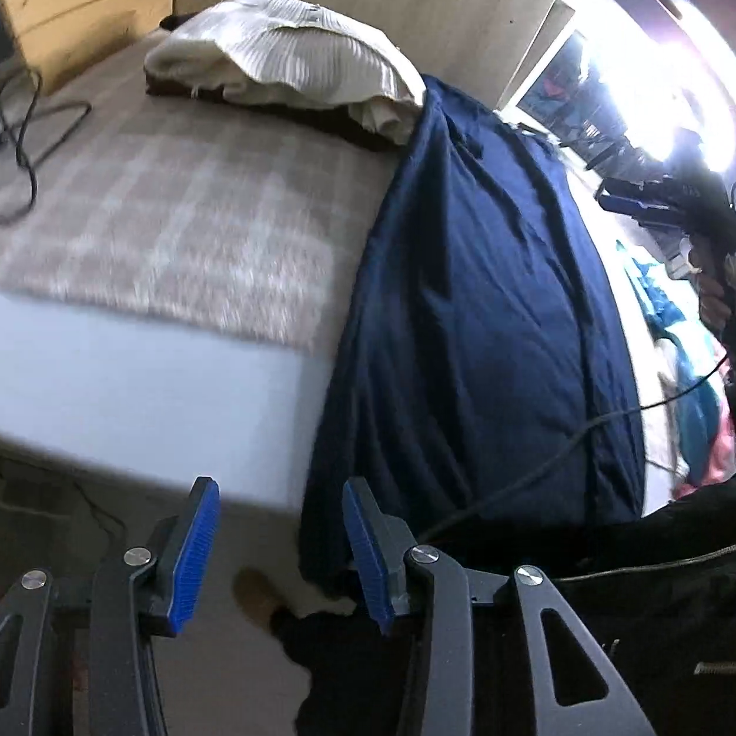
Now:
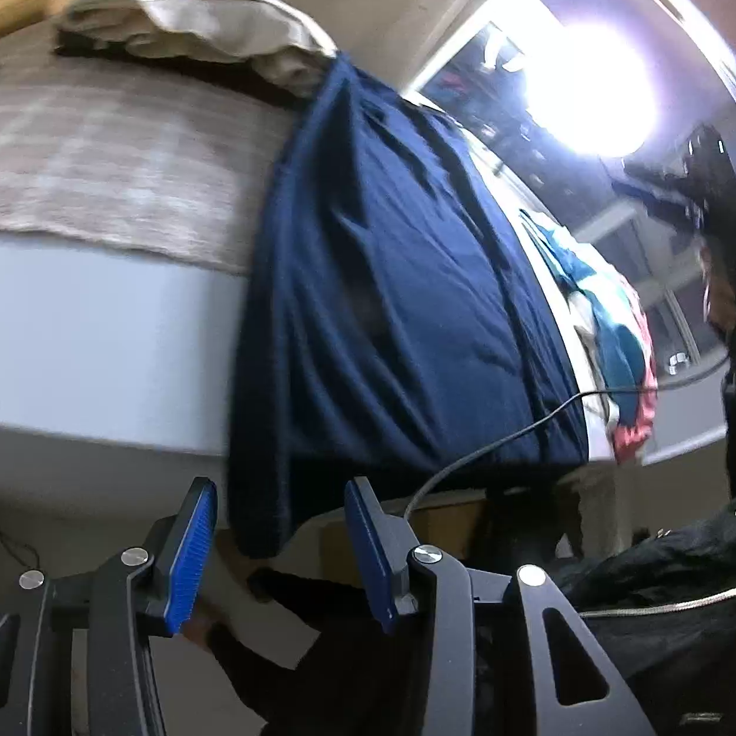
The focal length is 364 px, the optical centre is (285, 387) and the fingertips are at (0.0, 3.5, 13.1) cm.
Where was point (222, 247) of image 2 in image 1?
[315, 332]
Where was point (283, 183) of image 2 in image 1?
[371, 260]
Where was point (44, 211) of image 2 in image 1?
[162, 291]
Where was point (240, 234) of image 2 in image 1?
[331, 318]
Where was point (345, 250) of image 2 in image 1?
[424, 329]
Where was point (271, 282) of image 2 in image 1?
[354, 372]
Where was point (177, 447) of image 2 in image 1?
[263, 505]
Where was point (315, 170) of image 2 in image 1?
[404, 239]
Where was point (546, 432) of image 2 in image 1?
[595, 497]
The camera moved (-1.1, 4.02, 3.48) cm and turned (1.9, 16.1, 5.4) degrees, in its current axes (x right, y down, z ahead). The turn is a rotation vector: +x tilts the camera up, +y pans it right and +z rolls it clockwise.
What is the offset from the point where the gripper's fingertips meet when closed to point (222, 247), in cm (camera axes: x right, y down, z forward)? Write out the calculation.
Same point in image 1: (315, 332)
Lens distortion: too large to triangulate
Depth by eye ≈ 15.5 cm
Right of the camera ≈ -2.9 cm
Down from the camera ≈ -6.4 cm
Offset = (right, down, depth) − fingertips = (-2.9, -6.4, 15.5) − (0.0, 3.5, 13.1) = (-2.9, -9.9, 2.4) cm
Would the fingertips close on that exact spot? no
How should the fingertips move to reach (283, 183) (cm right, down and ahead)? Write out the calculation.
Same point in image 1: (371, 260)
Lens distortion: too large to triangulate
Depth by eye ≈ 17.7 cm
Right of the camera ≈ -0.1 cm
Down from the camera ≈ -11.2 cm
Offset = (right, down, depth) − fingertips = (-0.1, -11.2, 17.7) − (0.0, 3.5, 13.1) = (-0.1, -14.7, 4.6) cm
Would the fingertips close on that exact spot? no
